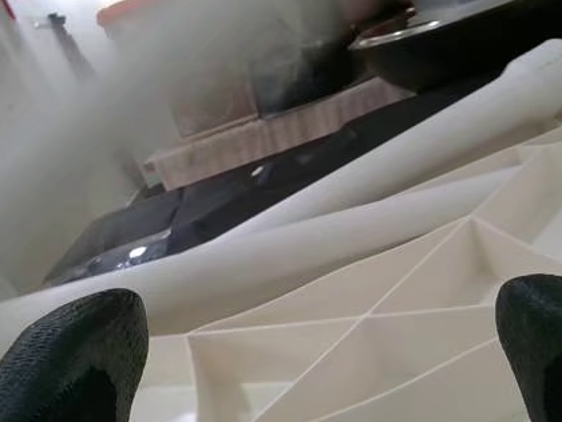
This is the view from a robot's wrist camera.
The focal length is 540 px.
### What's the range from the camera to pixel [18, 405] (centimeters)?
The depth is 6.1 cm.

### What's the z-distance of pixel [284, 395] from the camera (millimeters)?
The camera is 180 mm from pixel [284, 395].

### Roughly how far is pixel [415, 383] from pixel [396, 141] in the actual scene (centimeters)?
18.6 cm or so.

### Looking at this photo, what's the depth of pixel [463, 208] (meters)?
I'd estimate 0.280 m.

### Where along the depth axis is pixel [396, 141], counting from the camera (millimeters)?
I'd estimate 326 mm.

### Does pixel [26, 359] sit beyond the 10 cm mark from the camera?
No

